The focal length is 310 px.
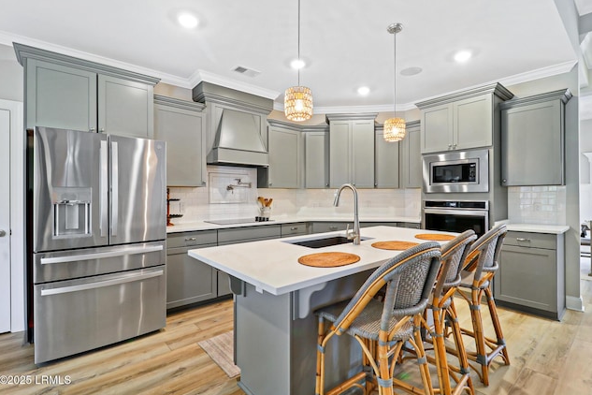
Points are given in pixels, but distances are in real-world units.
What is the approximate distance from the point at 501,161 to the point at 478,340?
2.43 meters

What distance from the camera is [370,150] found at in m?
4.70

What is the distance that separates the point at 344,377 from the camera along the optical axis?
190cm

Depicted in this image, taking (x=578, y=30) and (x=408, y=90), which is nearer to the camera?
(x=578, y=30)

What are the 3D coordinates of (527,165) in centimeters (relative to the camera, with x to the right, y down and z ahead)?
(261, -36, 346)

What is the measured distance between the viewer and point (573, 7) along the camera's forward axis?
9.84 ft

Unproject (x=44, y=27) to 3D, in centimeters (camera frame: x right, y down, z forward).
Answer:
(-211, -143, 258)

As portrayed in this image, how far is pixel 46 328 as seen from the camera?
90.9 inches

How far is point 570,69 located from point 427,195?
1991 mm

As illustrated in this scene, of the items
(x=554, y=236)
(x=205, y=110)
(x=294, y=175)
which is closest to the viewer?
(x=554, y=236)

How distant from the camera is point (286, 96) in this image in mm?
2124

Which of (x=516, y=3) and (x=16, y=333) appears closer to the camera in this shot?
(x=516, y=3)

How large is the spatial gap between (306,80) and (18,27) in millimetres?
2769

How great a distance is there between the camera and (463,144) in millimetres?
3701

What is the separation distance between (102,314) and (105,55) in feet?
8.14

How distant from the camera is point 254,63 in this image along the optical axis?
335 centimetres

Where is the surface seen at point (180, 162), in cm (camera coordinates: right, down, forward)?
(-134, -41, 357)

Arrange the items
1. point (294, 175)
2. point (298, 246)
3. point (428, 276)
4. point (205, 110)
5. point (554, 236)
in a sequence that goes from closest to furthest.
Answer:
1. point (428, 276)
2. point (298, 246)
3. point (554, 236)
4. point (205, 110)
5. point (294, 175)

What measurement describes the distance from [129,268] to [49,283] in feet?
1.79

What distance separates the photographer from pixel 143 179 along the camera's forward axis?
2.74 metres

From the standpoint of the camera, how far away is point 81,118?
2809 mm

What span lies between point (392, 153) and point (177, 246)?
331 centimetres

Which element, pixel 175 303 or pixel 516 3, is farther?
pixel 175 303
